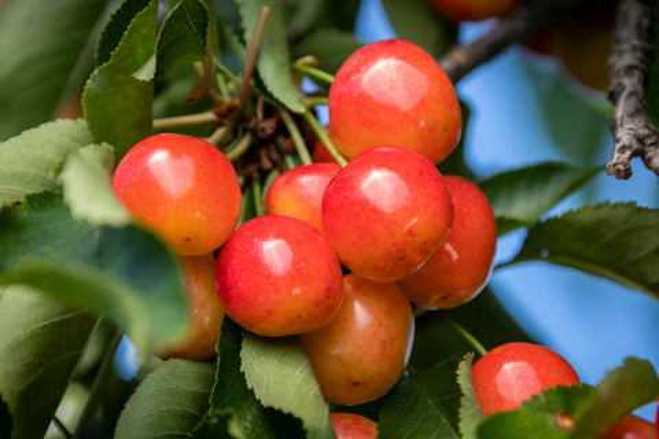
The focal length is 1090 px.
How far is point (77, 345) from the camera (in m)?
0.196
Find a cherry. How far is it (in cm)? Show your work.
Position in the image: (386, 213)
Edges: (357, 273), (415, 151)
Apparent size = sqrt((415 - 357)^2 + (273 - 151)^2) = 135 px
Physical size ≈ 2.3 cm
Distance from the camera = focal length * physical size / apparent size = 1090 * 2.3 / 135 = 18.6 cm
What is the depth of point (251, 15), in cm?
22.0
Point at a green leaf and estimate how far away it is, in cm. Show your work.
Position in the image: (532, 191)
Edges: (492, 207), (599, 168)
Apparent size = sqrt((599 - 492)^2 + (207 - 168)^2) = 114 px
Physical size ≈ 2.6 cm
Distance from the camera = focal length * physical size / apparent size = 1090 * 2.6 / 114 = 24.9 cm
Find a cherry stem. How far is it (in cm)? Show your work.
Position in the image: (251, 59)
Edges: (236, 111), (265, 7)
Apparent size = sqrt((265 - 236)^2 + (111 - 7)^2) = 108 px
Physical size ≈ 2.1 cm
Distance from the camera = focal length * physical size / apparent size = 1090 * 2.1 / 108 = 21.2 cm
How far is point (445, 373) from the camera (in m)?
0.192
